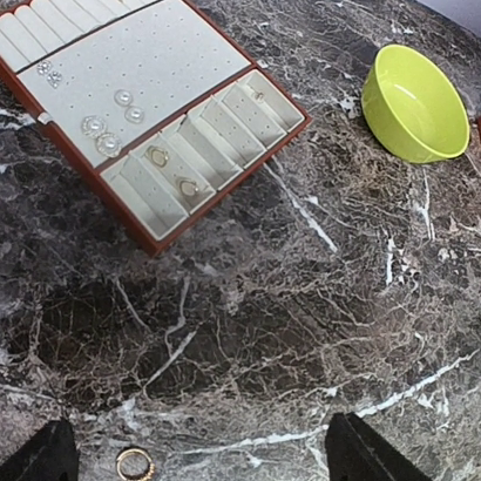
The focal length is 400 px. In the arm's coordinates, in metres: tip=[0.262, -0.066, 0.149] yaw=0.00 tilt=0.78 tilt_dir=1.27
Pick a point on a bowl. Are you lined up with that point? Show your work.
Bowl: at (413, 110)
Spot straight below the gripper: (134, 393)
Gap right in the picture ≈ 0.253 m
Gap up in the picture ≈ 0.230 m
Picture right, in the arm's axes = (cos(yaw), sin(yaw)) = (cos(0.00), sin(0.00)) = (1.000, 0.000)
Picture up, in the arm's axes = (-sin(yaw), cos(yaw)) = (0.000, 1.000)
Move = gap right · picture right + gap up · picture up = 0.253 · (1.000, 0.000) + 0.230 · (0.000, 1.000) = (0.253, 0.230) m
New position = tip + move = (0.262, -0.066) + (0.253, 0.230) = (0.515, 0.164) m
Length of the move = √(0.253² + 0.230²) = 0.342 m
Lined up (within 0.02 m)? 0.342 ≥ 0.02, so no
